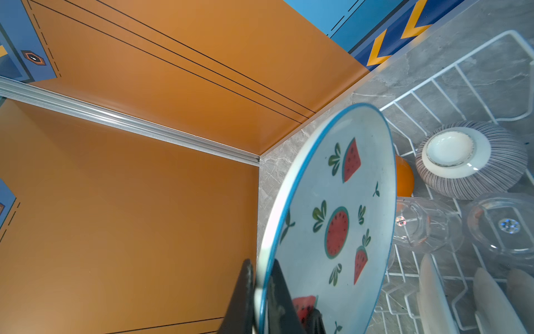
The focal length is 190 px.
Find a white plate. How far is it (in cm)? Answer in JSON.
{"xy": [338, 187], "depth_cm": 15.0}
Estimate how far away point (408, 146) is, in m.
0.38
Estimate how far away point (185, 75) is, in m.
0.55
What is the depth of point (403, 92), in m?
0.41
